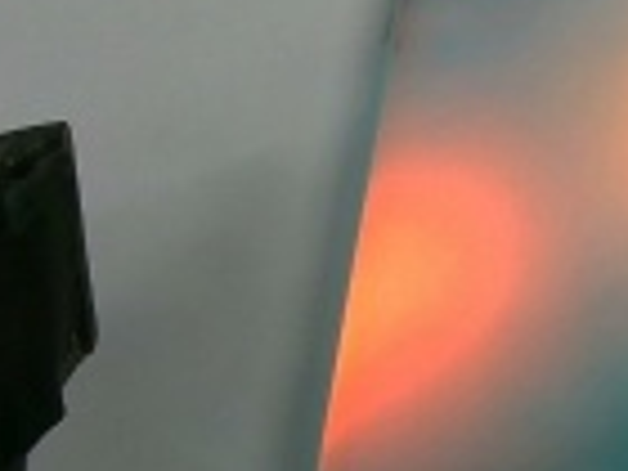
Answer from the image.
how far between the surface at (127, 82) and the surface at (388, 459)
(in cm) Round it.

8 cm

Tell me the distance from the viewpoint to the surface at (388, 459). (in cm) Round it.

14 cm

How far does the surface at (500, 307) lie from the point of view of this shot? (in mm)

148 mm

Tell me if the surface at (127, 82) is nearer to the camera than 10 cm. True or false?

false

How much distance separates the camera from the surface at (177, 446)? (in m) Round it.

0.15 m

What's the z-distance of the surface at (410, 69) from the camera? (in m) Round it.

0.17 m

